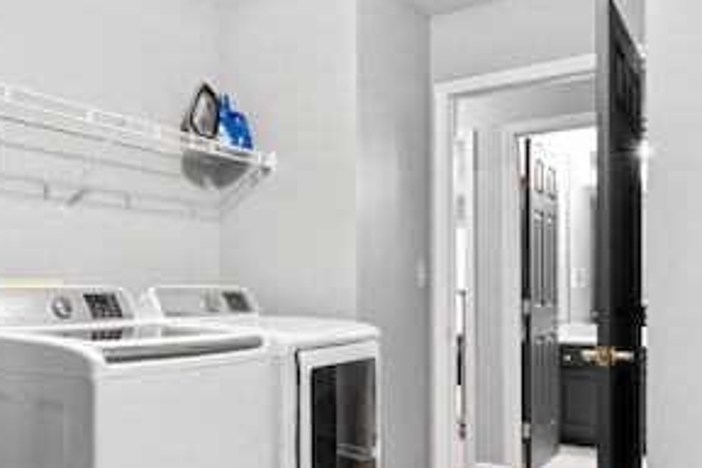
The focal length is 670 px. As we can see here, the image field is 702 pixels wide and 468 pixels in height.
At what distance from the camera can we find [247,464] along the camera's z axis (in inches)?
70.7

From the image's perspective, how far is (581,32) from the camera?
3124 mm

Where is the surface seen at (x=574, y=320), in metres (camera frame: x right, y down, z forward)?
(1.87, 0.78, 6.17)

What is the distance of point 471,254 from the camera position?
14.4ft

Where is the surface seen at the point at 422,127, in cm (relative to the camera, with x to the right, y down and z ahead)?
(31, -50, 337)

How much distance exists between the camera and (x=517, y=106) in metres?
4.29

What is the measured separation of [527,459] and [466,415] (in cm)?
43

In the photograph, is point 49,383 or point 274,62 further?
point 274,62

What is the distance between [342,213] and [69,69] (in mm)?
1205

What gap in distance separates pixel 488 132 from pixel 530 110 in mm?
273

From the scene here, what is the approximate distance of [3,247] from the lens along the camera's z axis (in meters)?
2.11

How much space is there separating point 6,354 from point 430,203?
90.0 inches

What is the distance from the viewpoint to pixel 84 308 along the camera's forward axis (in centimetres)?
207

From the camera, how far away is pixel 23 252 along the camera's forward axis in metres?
2.18

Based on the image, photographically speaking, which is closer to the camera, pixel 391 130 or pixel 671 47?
pixel 671 47

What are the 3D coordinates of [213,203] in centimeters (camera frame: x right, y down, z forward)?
(-66, -14, 307)

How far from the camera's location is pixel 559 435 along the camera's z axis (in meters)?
4.92

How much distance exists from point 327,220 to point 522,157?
2.02 m

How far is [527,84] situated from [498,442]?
2.15 metres

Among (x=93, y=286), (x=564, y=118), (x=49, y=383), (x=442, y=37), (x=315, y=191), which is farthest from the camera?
(x=564, y=118)

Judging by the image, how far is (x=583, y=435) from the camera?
4916 millimetres

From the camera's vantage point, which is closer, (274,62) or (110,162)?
(110,162)

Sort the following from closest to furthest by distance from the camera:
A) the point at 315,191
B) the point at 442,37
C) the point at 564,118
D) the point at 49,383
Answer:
the point at 49,383 → the point at 315,191 → the point at 442,37 → the point at 564,118
